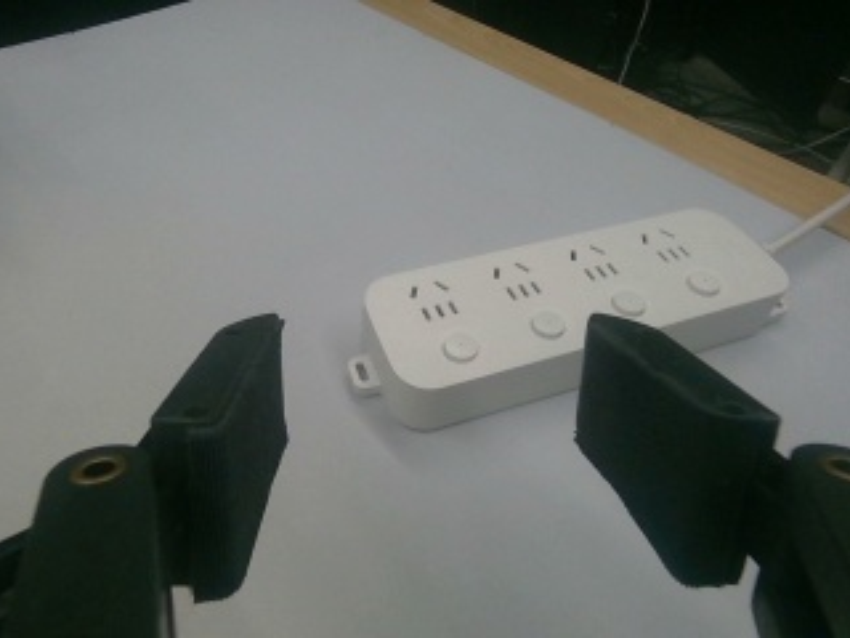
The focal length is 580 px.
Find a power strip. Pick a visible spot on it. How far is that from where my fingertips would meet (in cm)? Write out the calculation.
Where the fingertips would meet: pixel (414, 352), depth ≈ 11.2 cm
Power strip: pixel (476, 320), depth ≈ 25.3 cm
Forward = object depth − fingertip depth = 25.3 − 11.2 = 14.1 cm
Right of the fingertips ≈ 3.9 cm
Down from the fingertips ≈ -0.6 cm
Distance = √(forward² + right² + down²) = √(14.1² + 3.9² + (-0.6)²) = 14.6 cm
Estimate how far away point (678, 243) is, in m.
0.291
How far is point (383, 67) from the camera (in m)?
0.483
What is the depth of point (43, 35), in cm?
53.6
